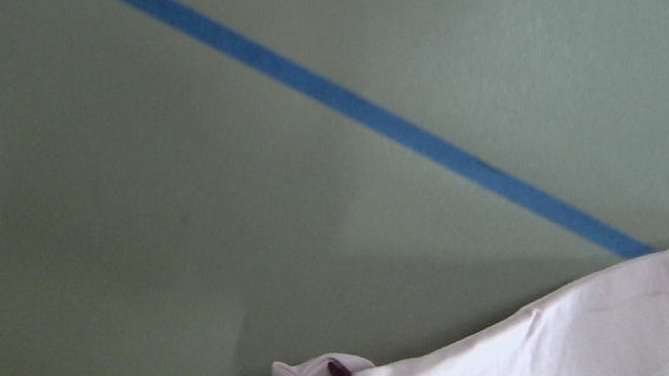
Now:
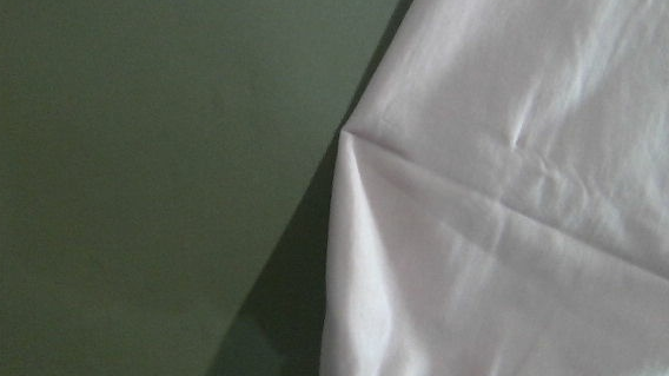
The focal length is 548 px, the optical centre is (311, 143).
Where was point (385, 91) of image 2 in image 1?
out of view
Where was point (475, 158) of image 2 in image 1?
out of view
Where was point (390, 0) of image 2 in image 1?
out of view
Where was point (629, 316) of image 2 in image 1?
out of view
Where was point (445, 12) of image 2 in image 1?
out of view
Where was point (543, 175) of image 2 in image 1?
out of view
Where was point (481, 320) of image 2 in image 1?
out of view
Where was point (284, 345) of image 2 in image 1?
out of view
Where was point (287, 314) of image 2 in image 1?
out of view
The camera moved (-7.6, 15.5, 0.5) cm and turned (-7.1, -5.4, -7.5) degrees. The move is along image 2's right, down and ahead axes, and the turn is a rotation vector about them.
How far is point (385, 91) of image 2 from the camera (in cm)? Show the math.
Same point in image 1: out of view, so can't triangulate
Estimated depth ≈ 19.3 cm
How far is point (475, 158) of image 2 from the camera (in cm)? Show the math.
Same point in image 1: out of view, so can't triangulate
Estimated depth ≈ 19.5 cm
